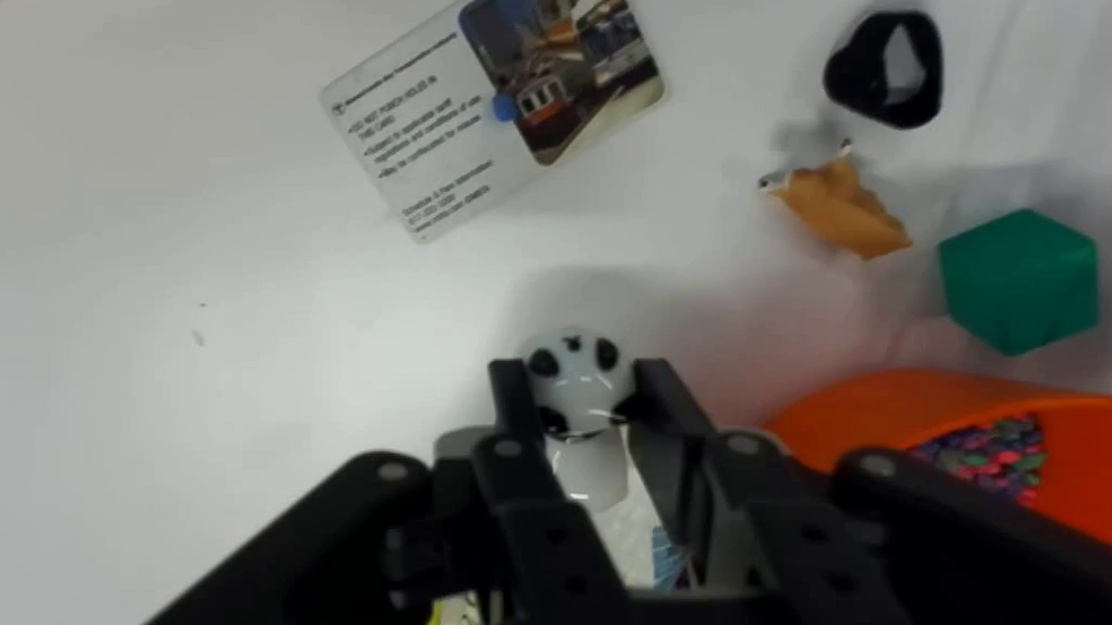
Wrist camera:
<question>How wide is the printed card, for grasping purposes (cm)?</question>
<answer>Approximately 5.3 centimeters</answer>
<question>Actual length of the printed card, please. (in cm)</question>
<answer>Approximately 8.5 centimeters</answer>
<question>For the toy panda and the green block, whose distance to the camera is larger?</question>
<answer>The green block</answer>
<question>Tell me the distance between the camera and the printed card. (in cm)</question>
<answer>Approximately 22.1 centimeters</answer>
